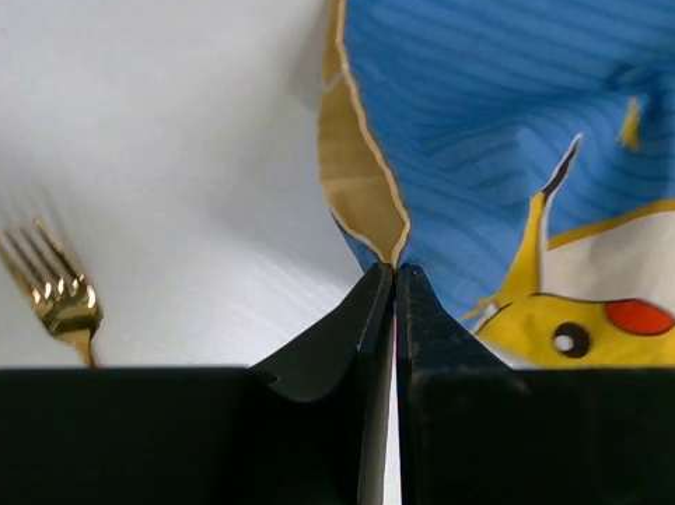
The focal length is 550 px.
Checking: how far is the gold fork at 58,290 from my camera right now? 0.237 metres.
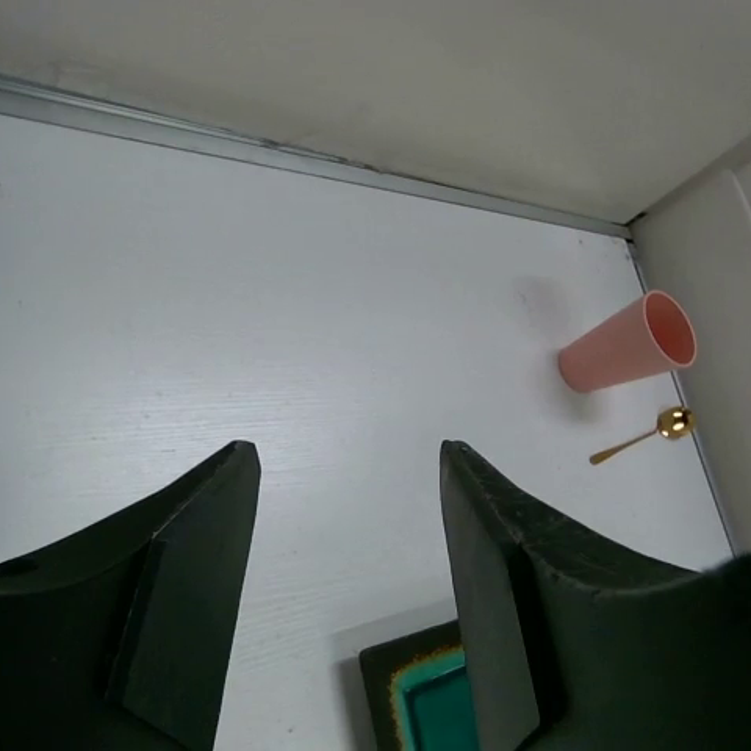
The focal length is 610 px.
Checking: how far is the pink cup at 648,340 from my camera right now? 0.615 metres.
